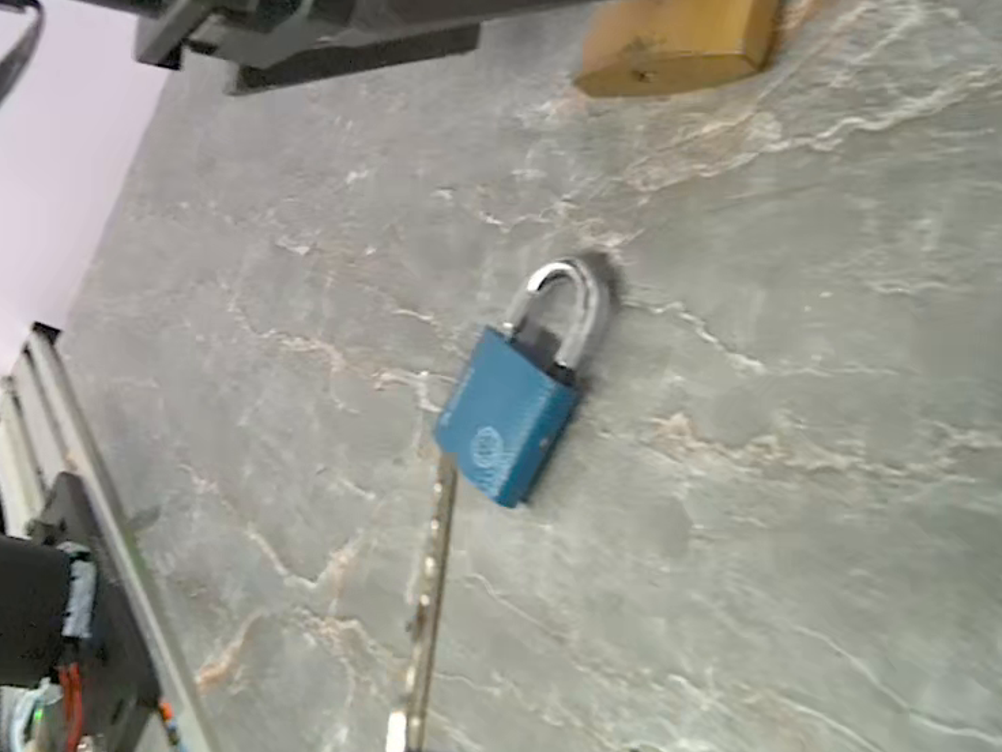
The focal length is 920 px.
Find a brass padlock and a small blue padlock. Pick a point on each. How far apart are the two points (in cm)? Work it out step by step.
Brass padlock: at (678, 40), depth: about 23.1 cm
Small blue padlock: at (515, 398), depth: about 24.3 cm
Gap across the image: about 9.4 cm
Depth gap = 24.3 - 23.1 = 1.2 cm
Straight-line distance = sqrt(gap across the image^2 + depth gap^2) = sqrt(9.4^2 + 1.2^2) = 9.5 cm
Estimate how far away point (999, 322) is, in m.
0.167
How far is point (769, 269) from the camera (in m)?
0.209
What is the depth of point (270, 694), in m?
0.314
